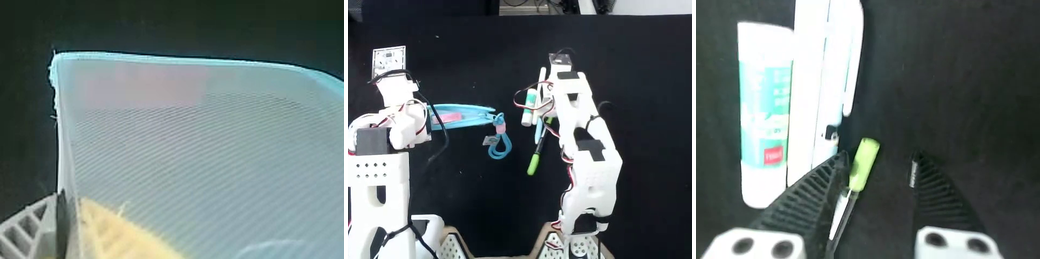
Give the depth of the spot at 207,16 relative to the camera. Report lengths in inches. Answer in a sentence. In camera coordinates, the spot at 207,16 has a depth of 13.1 in.
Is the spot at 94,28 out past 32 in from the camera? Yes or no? No
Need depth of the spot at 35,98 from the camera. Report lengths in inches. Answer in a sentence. The spot at 35,98 lies at roughly 13.5 in from the camera.
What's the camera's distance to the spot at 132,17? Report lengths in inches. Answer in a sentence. The z-distance from the camera to the spot at 132,17 is 13.4 in.
